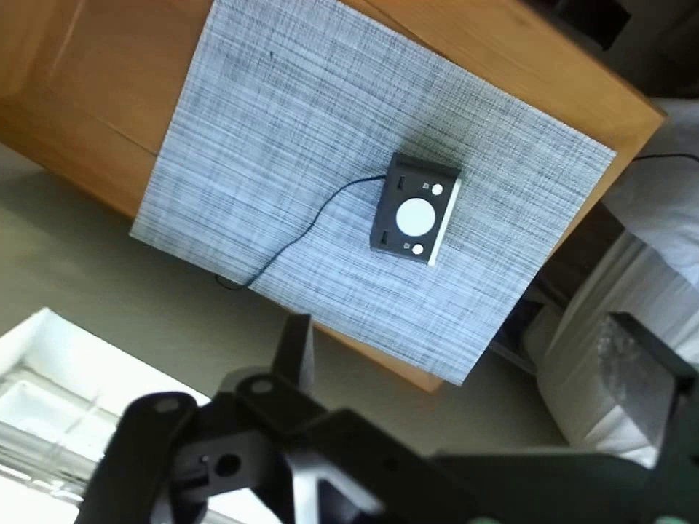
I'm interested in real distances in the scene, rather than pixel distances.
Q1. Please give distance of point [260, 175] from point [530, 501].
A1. approx 54.7cm

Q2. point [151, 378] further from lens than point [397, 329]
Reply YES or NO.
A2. NO

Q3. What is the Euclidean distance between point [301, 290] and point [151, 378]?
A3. ~19.3cm

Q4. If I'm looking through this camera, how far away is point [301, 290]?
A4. 64.5cm, roughly.

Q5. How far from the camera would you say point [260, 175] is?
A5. I'd estimate 59.9cm.

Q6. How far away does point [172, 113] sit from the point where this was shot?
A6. Approximately 57.9cm.

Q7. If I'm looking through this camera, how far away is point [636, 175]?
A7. Around 83.9cm.

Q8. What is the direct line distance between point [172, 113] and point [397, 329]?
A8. Roughly 35.7cm.

